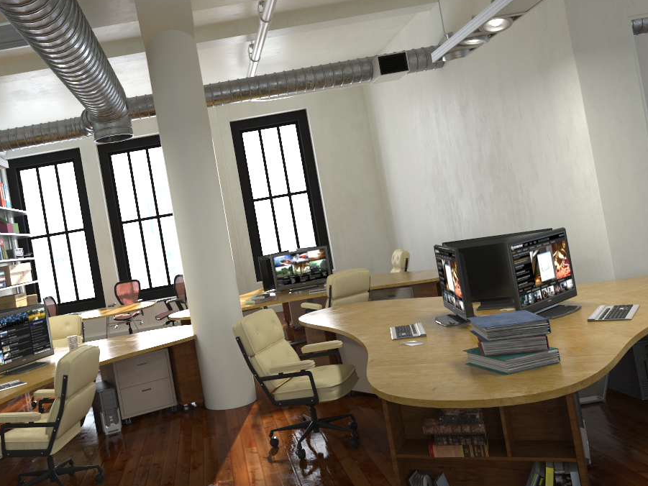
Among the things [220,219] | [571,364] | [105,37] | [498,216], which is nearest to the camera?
[571,364]

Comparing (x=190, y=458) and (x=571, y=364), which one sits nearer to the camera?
(x=571, y=364)

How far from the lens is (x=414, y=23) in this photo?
9.95 metres

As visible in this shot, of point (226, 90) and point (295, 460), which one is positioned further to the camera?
point (226, 90)

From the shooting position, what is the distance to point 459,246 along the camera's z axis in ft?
17.7

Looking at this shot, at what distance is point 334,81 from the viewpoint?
350 inches

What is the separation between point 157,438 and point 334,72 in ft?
18.1

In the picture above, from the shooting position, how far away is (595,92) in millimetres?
6450

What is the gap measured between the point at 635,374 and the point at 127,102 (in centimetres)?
648

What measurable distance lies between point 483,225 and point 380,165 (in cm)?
433

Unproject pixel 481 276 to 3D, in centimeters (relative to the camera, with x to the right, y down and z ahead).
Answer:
(121, 26, 535)

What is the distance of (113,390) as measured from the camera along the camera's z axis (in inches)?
227

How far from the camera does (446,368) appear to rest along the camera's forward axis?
11.8ft

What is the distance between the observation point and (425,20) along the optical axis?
9536mm

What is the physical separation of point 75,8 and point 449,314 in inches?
146

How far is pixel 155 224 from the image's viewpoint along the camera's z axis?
18973 millimetres

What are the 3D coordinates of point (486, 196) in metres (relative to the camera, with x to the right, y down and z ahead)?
(2.03, -0.60, 8.70)

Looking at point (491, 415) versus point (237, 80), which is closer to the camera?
point (491, 415)

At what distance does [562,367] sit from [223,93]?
6363 millimetres

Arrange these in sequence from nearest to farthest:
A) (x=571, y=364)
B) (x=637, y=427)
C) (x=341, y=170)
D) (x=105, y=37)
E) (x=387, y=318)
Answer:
(x=571, y=364)
(x=637, y=427)
(x=387, y=318)
(x=105, y=37)
(x=341, y=170)

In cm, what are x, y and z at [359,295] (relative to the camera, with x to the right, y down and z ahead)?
(40, 62, 778)

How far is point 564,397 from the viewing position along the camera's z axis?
3.39 m

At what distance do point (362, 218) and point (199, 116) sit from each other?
24.1ft
